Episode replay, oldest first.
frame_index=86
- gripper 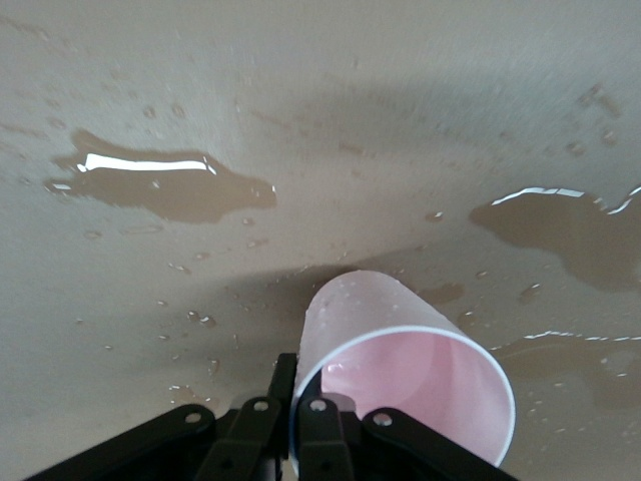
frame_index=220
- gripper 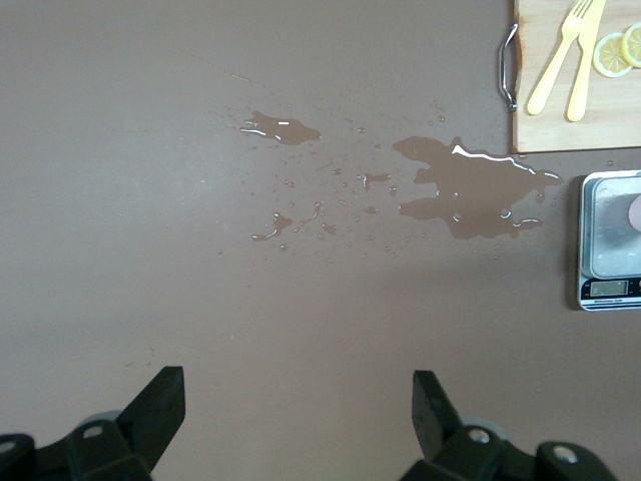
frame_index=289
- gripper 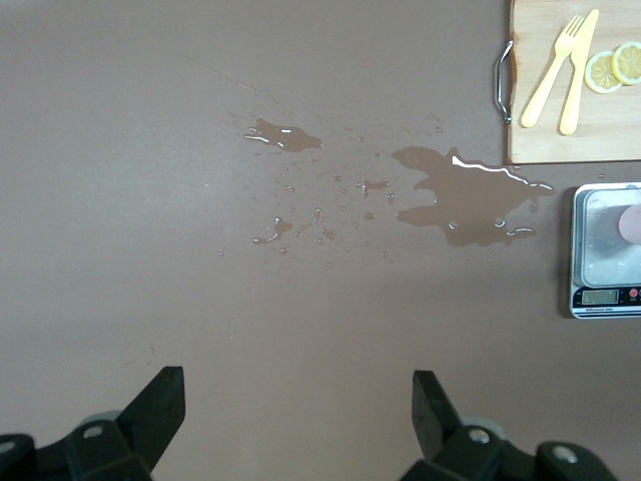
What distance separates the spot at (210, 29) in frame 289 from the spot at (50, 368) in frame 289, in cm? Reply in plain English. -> A straight line from the spot at (210, 29) in frame 289 to the spot at (50, 368) in frame 289 would be 58.3 cm long.
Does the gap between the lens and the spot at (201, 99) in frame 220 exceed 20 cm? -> Yep.
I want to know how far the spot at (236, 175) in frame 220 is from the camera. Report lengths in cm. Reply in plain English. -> From where the picture was taken, the spot at (236, 175) in frame 220 is about 56.5 cm away.
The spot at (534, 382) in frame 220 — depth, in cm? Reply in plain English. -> The spot at (534, 382) in frame 220 is at a depth of 61.1 cm.
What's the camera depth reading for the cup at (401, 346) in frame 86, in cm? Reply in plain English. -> The distance from the camera to the cup at (401, 346) in frame 86 is 21.7 cm.
